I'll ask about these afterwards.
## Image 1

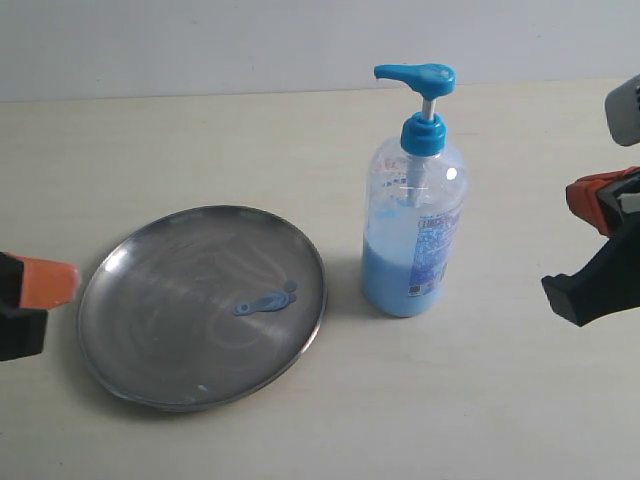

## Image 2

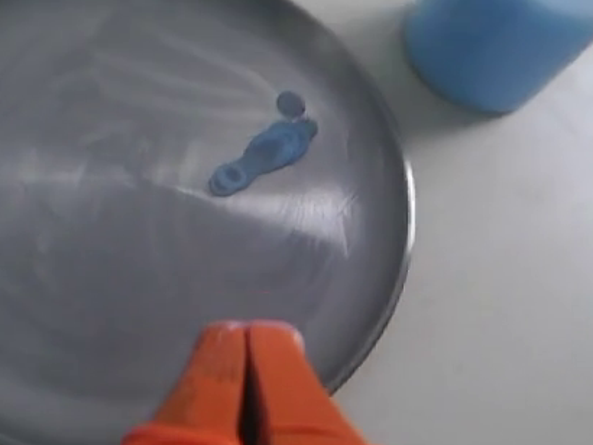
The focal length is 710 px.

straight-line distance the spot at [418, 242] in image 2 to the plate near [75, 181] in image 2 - 0.17 m
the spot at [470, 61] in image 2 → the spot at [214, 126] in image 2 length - 0.13 m
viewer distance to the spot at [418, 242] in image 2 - 0.36 m
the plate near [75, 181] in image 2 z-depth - 0.32 m
